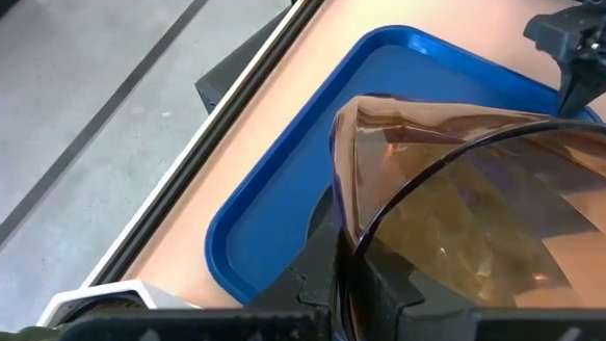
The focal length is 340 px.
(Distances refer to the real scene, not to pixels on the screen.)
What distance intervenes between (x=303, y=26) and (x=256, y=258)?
412 mm

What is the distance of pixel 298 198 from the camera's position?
47.9 centimetres

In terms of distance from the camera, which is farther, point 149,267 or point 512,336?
point 149,267

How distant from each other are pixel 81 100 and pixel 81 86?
88 millimetres

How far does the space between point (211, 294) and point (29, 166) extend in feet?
5.444

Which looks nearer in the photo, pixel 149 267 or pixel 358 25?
pixel 149 267

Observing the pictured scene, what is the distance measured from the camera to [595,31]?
34.8 cm

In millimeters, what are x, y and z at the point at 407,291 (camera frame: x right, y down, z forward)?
(20, 23, 62)

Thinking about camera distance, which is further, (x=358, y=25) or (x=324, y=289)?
(x=358, y=25)

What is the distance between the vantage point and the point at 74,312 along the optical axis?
1.005ft

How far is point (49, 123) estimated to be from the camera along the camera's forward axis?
1696 mm

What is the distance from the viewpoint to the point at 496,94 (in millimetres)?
507

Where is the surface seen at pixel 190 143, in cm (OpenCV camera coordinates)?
(-17.6, -4.1, 53.4)

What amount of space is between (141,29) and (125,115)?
55.5 cm

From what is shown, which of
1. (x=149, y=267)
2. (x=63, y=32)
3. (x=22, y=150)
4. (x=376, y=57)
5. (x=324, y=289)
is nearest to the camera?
(x=324, y=289)

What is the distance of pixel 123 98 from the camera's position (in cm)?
168.9

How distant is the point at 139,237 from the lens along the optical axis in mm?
484

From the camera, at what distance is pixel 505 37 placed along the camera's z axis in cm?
54.5

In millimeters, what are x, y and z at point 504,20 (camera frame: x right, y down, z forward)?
(339, -253, 561)

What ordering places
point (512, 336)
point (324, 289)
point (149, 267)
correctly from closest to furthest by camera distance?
point (512, 336) → point (324, 289) → point (149, 267)

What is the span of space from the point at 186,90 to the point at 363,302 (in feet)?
5.649

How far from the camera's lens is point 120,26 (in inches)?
74.73

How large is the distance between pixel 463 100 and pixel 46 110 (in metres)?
1.982
